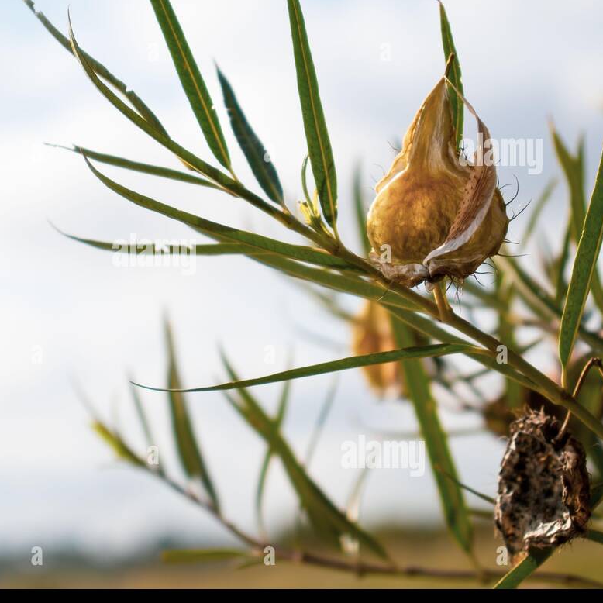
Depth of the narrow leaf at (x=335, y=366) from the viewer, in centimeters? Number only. 36.2
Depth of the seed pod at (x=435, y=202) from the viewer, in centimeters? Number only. 35.0
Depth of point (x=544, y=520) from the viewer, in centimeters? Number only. 39.8
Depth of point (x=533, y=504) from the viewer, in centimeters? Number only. 39.8
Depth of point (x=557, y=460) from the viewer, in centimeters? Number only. 39.5
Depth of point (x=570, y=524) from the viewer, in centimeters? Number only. 38.9
